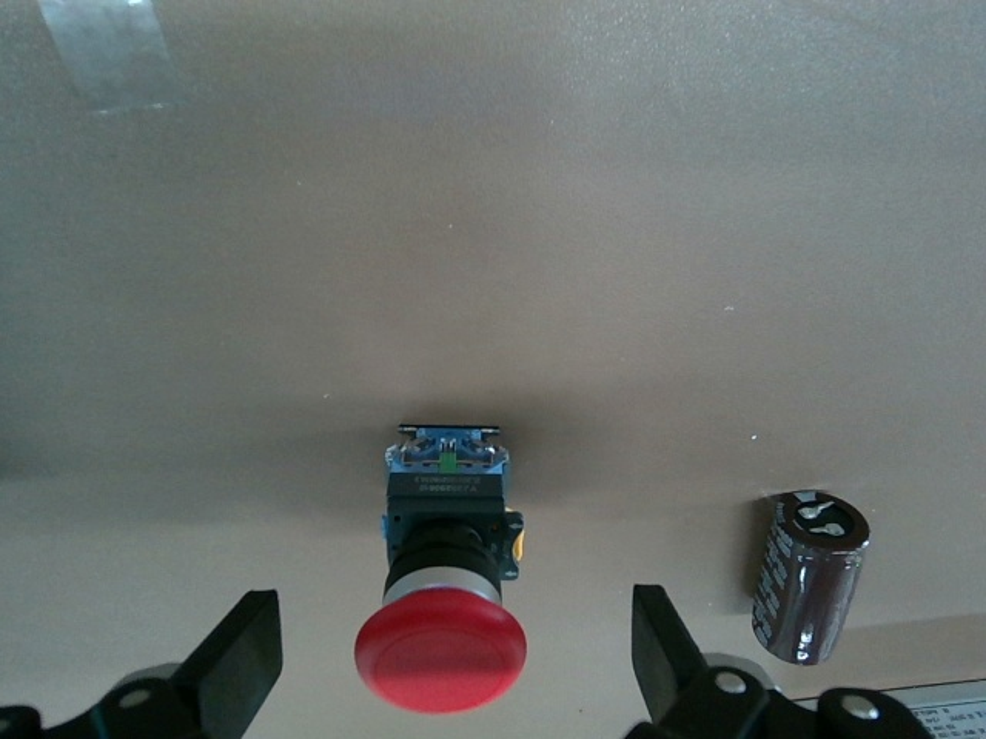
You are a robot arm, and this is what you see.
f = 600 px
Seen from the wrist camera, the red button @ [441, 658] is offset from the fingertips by 0.2 centimeters to the left.
